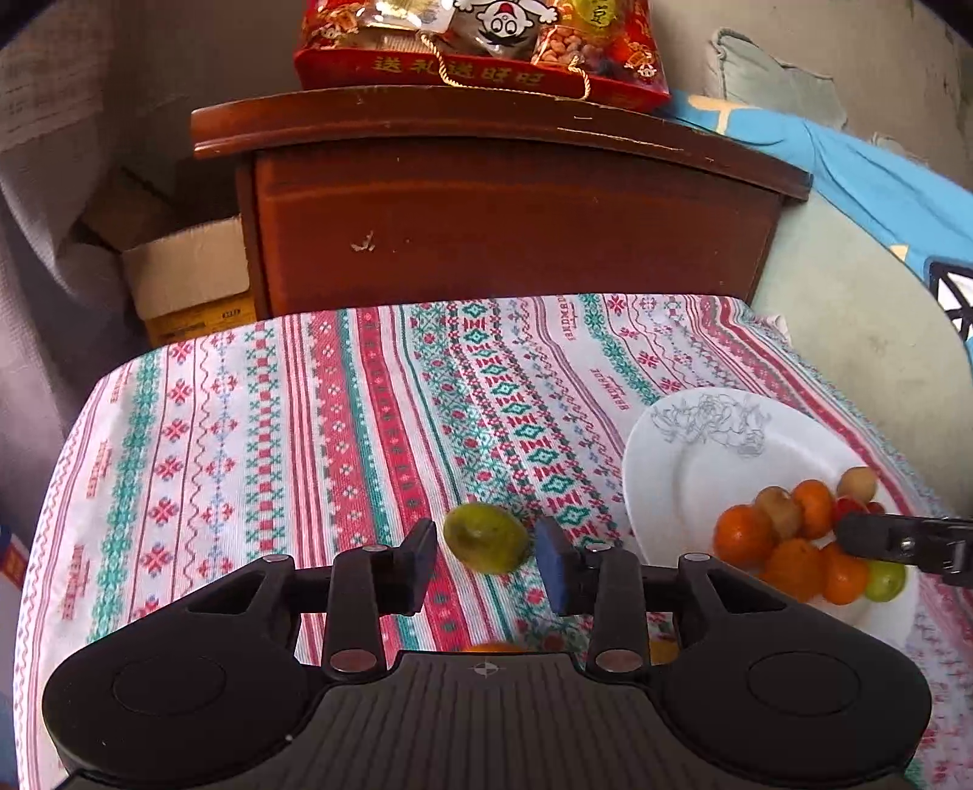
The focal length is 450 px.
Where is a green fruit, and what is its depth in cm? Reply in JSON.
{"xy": [484, 537], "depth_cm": 17.2}
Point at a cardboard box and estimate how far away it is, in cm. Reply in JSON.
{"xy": [188, 273], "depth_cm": 33.4}
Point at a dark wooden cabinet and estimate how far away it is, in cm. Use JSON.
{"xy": [499, 219], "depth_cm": 28.0}
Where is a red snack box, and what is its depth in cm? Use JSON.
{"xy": [480, 43], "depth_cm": 34.6}
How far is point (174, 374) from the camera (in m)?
0.24
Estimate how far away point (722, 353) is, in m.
0.35
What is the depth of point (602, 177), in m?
0.28
